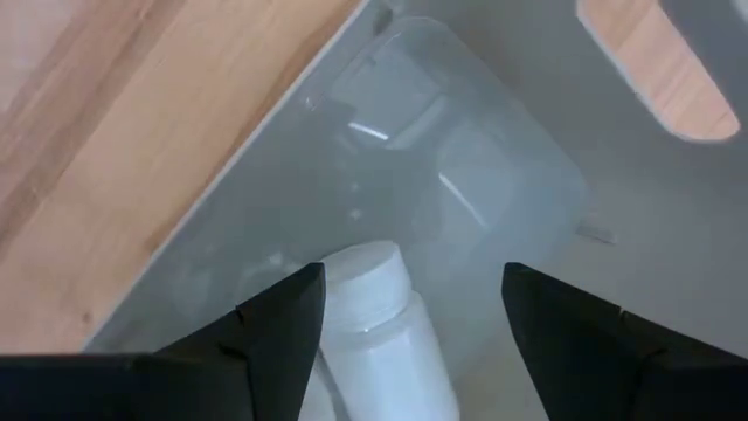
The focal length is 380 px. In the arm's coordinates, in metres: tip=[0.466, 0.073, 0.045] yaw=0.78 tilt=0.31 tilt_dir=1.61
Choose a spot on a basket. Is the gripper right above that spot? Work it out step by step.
Basket: at (468, 165)
Going straight down, the gripper lands at: (398, 262)
Offset right in the image: about 0.035 m
Offset up in the image: about 0.031 m
Image right, in the arm's axes = (cos(yaw), sin(yaw)) = (cos(0.78), sin(0.78)) = (0.711, 0.703)
Image up, in the arm's axes = (-sin(yaw), cos(yaw)) = (-0.703, 0.711)
Move = offset right * image right + offset up * image up = 0.035 * (0.711, 0.703) + 0.031 * (-0.703, 0.711) = (0.003, 0.047) m
New position = tip + move = (0.466, 0.073) + (0.003, 0.047) = (0.469, 0.120) m
Length of the move = sqrt(0.003^2 + 0.047^2) = 0.047 m
Lined up (within 0.02 m)? 0.047 >= 0.02, so no
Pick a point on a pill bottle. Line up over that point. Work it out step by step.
Pill bottle: at (380, 316)
Going straight down, the gripper lands at: (398, 262)
Offset right in the image: about -0.007 m
Offset up in the image: about -0.016 m
Image right, in the arm's axes = (cos(yaw), sin(yaw)) = (cos(0.78), sin(0.78)) = (0.711, 0.703)
Image up, in the arm's axes = (-sin(yaw), cos(yaw)) = (-0.703, 0.711)
Move = offset right * image right + offset up * image up = -0.007 * (0.711, 0.703) + (-0.016) * (-0.703, 0.711) = (0.006, -0.016) m
New position = tip + move = (0.466, 0.073) + (0.006, -0.016) = (0.472, 0.057) m
Length of the move = sqrt(0.006^2 + (-0.016)^2) = 0.017 m
Lined up before moving (within 0.02 m)? 0.017 < 0.02, so yes
